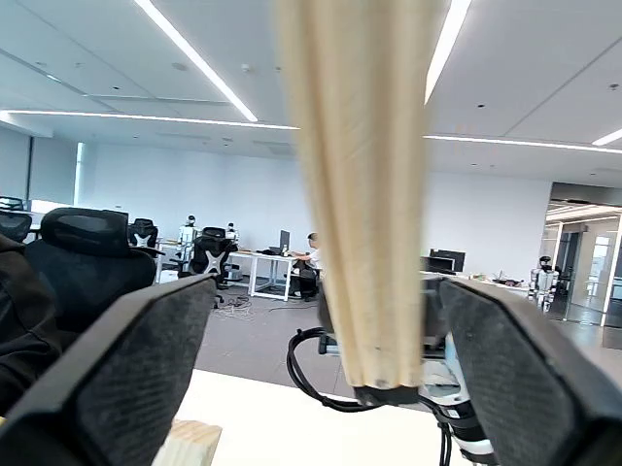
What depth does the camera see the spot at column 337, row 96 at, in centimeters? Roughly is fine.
About 9 cm.

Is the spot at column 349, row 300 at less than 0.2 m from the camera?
Yes.

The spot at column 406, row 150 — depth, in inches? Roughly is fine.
About 4 in.

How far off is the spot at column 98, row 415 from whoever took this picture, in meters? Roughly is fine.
About 0.05 m.

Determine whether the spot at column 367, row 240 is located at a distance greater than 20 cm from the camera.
No.

